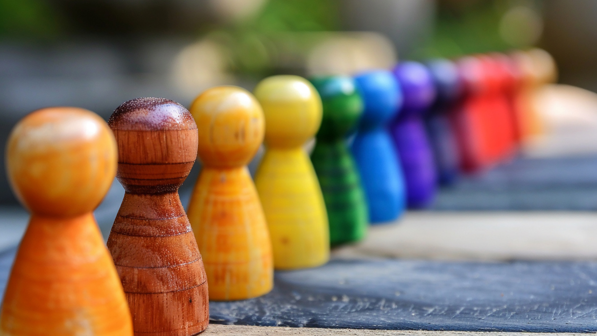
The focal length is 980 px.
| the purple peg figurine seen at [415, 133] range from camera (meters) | 0.41 |
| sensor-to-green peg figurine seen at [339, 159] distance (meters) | 0.34 |
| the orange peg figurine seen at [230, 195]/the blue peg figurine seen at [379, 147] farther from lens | blue peg figurine |
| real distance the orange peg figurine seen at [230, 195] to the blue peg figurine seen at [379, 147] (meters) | 0.10 |
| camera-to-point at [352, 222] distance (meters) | 0.34 |
